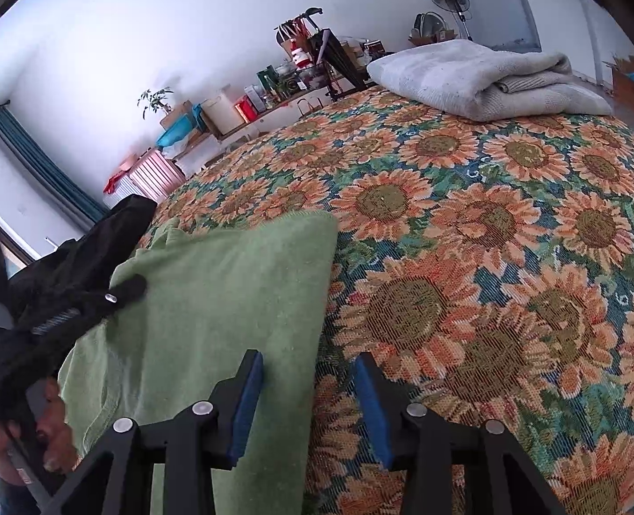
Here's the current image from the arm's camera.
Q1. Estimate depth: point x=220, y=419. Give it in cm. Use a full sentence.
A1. In this image, the depth of point x=220, y=419 is roughly 6.9 centimeters.

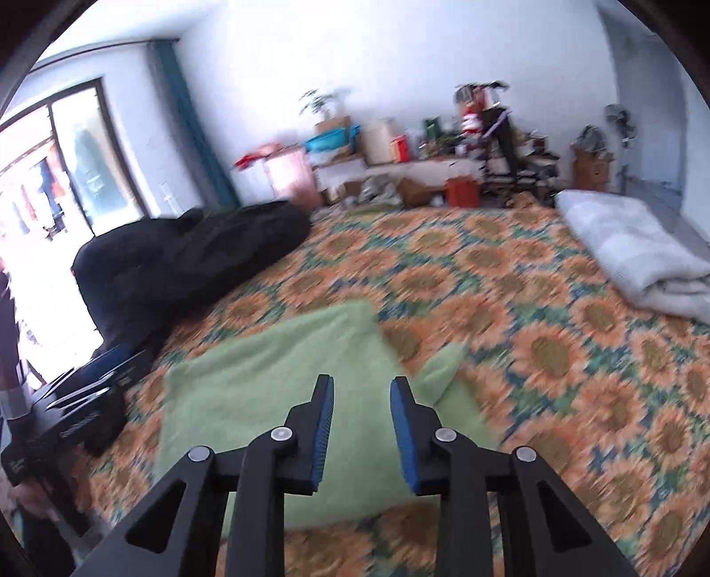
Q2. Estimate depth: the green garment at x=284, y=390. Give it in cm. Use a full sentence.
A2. In this image, the depth of the green garment at x=284, y=390 is roughly 20.9 centimeters.

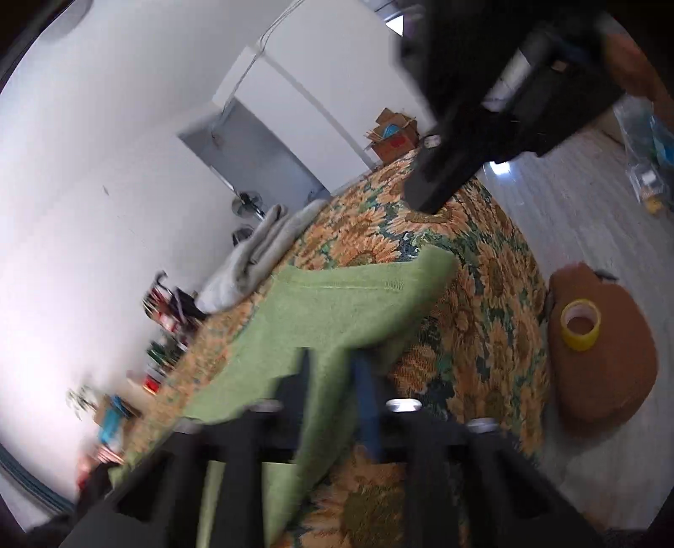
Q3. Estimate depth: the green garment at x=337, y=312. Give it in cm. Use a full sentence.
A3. In this image, the depth of the green garment at x=337, y=312 is roughly 16.7 centimeters.

